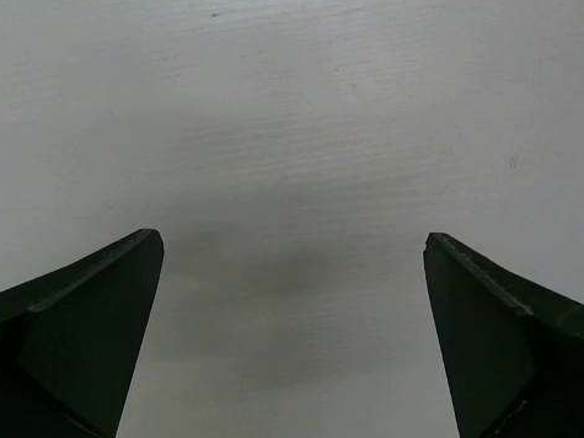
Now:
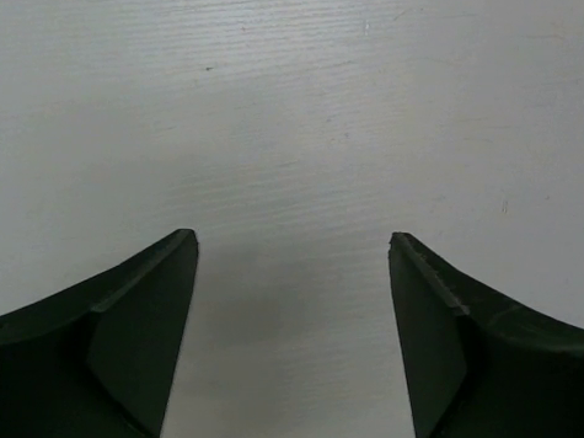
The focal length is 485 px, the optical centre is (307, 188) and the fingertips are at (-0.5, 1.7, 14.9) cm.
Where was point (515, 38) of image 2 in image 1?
out of view
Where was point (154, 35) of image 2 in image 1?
out of view
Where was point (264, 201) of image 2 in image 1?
[269, 150]
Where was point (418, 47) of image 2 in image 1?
out of view
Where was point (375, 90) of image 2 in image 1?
[385, 39]
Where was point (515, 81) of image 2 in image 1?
[533, 32]
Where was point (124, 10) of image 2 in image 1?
out of view
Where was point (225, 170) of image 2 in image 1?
[230, 119]
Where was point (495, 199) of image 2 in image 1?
[504, 154]
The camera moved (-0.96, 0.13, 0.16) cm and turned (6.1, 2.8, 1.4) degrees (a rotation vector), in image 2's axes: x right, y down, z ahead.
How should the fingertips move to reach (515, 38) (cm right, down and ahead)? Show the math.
Same point in image 1: out of view, so can't triangulate
Depth ~ 24.9 cm
Right of the camera = (x - centre x) * depth / focal length = (515 - 307) * 24.9 / 485 = 10.7 cm
Down from the camera = (y - centre y) * depth / focal length = (38 - 188) * 24.9 / 485 = -7.7 cm
From the fingertips = (right, down, depth) - fingertips = (10.7, -7.7, 24.9) - (-0.5, 1.7, 14.9) = (11.2, -9.4, 10.0) cm
If I closed now, would that point be between the fingertips? no
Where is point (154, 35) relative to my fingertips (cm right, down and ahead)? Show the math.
Same point in image 1: out of view, so can't triangulate
Depth ~ 22.6 cm
Right of the camera = (x - centre x) * depth / focal length = (154 - 307) * 22.6 / 485 = -7.1 cm
Down from the camera = (y - centre y) * depth / focal length = (35 - 188) * 22.6 / 485 = -7.1 cm
From the fingertips = (right, down, depth) - fingertips = (-7.1, -7.1, 22.6) - (-0.5, 1.7, 14.9) = (-6.6, -8.8, 7.7) cm
If I closed now, would that point be between the fingertips? no
